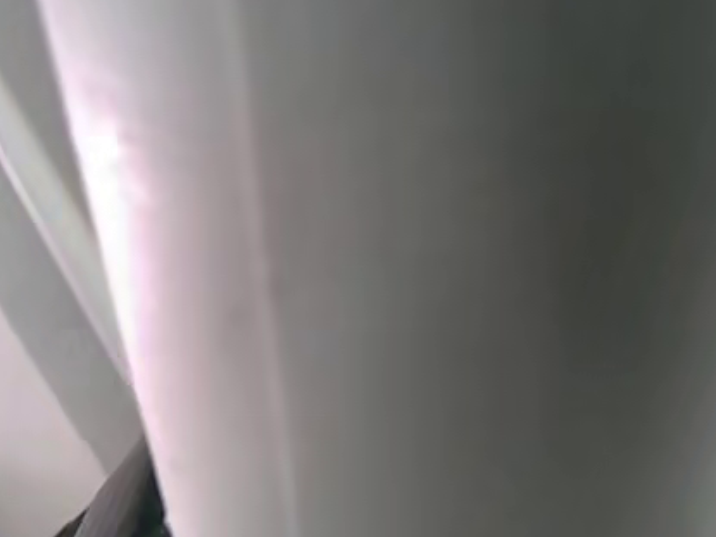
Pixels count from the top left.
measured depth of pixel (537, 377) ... 4.7 centimetres.
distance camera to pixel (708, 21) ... 4.0 centimetres.
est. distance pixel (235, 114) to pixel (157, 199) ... 0.9 centimetres.
